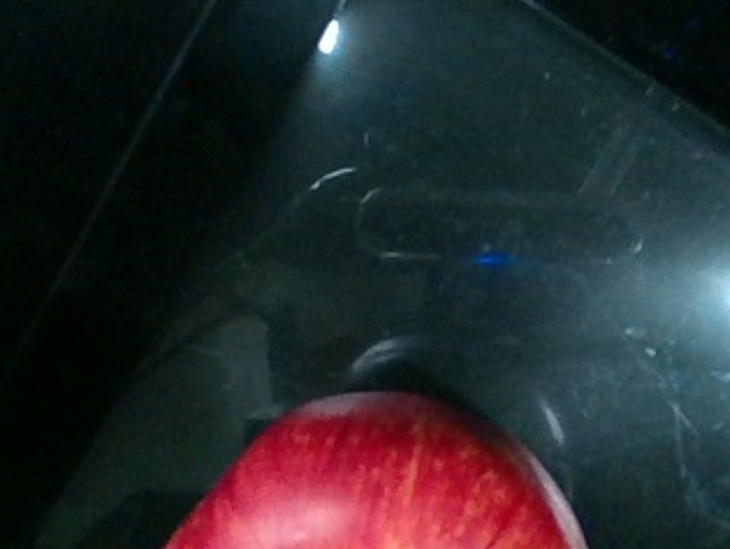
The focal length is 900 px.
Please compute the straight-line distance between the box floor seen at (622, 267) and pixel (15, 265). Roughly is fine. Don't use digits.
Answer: five inches
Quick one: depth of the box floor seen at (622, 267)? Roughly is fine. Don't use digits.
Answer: seven inches
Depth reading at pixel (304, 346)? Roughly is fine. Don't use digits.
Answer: seven inches
